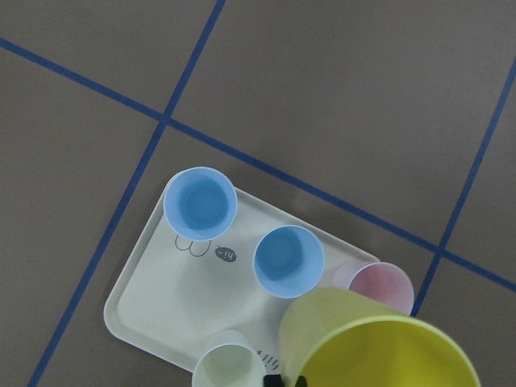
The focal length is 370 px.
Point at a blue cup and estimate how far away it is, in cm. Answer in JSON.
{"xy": [289, 254], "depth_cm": 47.4}
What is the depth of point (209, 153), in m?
0.48
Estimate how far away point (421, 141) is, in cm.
50.5
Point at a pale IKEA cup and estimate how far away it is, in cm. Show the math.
Pixel: (230, 363)
Endpoints: (201, 358), (260, 358)
Span in the image = 260 - 201 = 59 px
Physical span ~ 6.9 cm
Depth = focal length * physical span / span in the image = 370 * 6.9 / 59 = 43.3 cm
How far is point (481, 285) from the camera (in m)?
0.50
